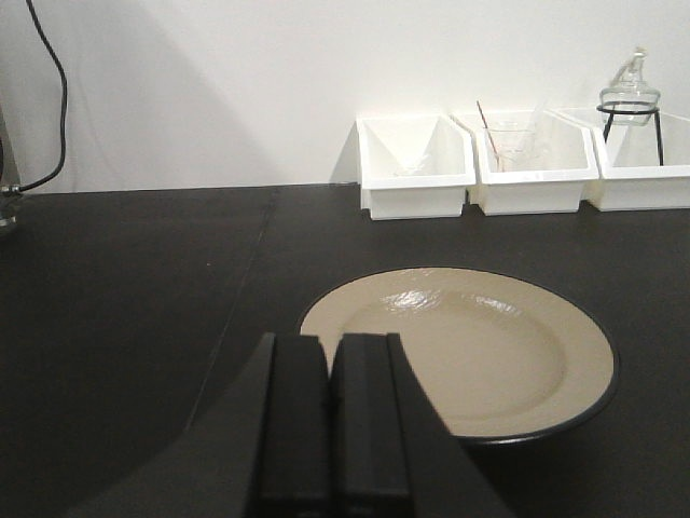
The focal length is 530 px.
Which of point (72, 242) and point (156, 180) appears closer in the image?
point (72, 242)

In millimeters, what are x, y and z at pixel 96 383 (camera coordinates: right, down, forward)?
(-191, 120, 438)

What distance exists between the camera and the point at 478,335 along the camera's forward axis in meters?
0.424

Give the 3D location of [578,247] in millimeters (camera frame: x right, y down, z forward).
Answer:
(293, 14, 640)

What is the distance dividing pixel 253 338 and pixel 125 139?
1.953ft

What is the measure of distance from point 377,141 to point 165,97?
369 millimetres

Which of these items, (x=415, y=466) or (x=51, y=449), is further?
(x=51, y=449)

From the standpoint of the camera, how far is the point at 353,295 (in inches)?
18.22

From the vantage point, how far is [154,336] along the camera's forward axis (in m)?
0.502

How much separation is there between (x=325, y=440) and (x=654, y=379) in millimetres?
412

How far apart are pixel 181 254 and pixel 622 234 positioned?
0.553m

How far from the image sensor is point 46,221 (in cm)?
82.9

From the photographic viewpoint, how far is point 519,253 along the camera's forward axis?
2.082ft

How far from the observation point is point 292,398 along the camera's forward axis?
95 millimetres

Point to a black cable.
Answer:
[64, 99]

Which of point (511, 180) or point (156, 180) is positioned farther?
point (156, 180)

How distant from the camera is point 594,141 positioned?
0.729 m

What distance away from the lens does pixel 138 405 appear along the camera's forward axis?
1.344ft
